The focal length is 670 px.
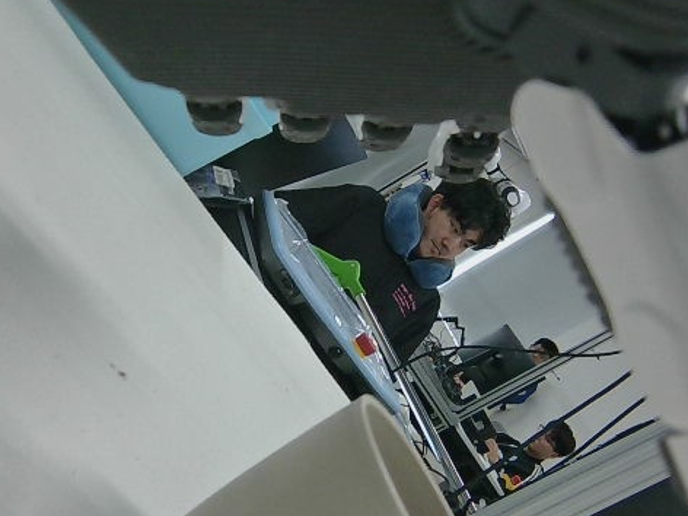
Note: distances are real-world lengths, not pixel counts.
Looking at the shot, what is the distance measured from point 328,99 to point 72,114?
377 mm

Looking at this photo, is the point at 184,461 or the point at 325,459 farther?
the point at 184,461

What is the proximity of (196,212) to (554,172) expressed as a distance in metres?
0.51

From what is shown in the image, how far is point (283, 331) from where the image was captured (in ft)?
2.02

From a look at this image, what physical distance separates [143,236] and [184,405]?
5.03 inches

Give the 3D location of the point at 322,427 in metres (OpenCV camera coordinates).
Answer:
(-0.007, 0.052, 0.205)

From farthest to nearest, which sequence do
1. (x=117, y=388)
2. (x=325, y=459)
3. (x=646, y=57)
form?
1. (x=117, y=388)
2. (x=325, y=459)
3. (x=646, y=57)

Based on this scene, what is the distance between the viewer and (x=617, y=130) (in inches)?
2.96

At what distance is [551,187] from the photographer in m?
0.08

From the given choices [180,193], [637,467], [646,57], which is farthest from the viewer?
[637,467]

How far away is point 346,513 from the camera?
0.580 ft

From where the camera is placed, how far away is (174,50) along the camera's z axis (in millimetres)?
87

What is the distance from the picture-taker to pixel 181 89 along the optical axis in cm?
9.4

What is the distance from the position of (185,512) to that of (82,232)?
15.2cm

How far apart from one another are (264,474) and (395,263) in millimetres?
1833

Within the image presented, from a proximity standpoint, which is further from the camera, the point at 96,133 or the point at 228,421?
the point at 96,133

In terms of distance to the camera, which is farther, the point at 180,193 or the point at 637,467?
the point at 637,467

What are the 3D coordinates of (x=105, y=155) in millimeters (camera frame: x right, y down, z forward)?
(-157, -68, 440)

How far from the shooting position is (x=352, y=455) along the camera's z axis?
18.6 cm

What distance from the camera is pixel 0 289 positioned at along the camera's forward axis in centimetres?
25.4

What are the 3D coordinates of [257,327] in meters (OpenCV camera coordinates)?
(-0.071, 0.057, 0.549)

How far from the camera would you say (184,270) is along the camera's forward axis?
1.504 ft

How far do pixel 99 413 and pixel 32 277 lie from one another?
0.211 ft
